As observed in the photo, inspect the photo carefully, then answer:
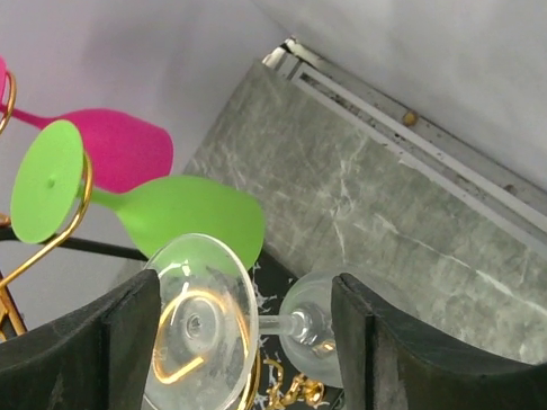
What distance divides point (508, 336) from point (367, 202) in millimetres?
174

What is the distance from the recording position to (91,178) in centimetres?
24.4

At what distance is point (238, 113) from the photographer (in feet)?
1.966

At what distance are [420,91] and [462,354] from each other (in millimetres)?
331

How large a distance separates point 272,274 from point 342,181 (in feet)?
0.407

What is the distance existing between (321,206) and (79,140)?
0.291m

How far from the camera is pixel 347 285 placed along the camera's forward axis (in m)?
0.123

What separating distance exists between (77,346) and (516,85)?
0.220 metres

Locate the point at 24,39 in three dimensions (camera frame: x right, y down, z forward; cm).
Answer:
(-24.3, -16.1, 42.9)

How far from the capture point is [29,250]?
0.569 metres

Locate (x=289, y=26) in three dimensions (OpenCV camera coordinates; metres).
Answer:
(0.018, -0.202, 0.511)

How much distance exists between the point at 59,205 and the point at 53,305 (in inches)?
18.87

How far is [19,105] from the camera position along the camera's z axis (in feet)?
1.515

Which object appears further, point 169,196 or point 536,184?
point 536,184

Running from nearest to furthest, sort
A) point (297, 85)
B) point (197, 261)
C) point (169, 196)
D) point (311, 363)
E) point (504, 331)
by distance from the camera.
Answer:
point (197, 261), point (311, 363), point (169, 196), point (504, 331), point (297, 85)

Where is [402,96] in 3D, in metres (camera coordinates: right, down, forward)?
(0.125, -0.105, 0.438)

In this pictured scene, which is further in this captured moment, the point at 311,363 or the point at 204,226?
the point at 204,226

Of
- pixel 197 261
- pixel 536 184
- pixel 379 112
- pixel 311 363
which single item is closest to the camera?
pixel 197 261

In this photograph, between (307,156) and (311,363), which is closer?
(311,363)

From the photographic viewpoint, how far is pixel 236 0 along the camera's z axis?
1.742 ft

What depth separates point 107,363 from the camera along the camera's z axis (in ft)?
0.267

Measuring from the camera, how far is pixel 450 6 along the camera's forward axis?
0.617ft

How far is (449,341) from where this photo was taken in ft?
0.276
